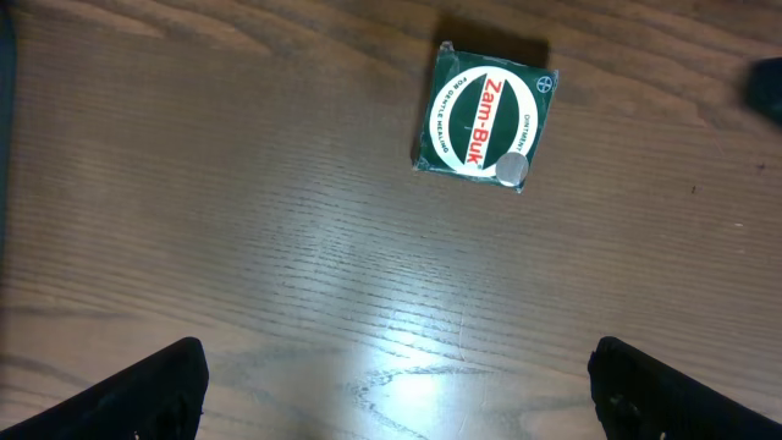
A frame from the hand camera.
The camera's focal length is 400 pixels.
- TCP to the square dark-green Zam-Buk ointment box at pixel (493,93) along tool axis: 136mm.
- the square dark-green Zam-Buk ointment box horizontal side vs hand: Right.
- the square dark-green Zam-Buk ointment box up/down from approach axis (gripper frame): Up 42mm.
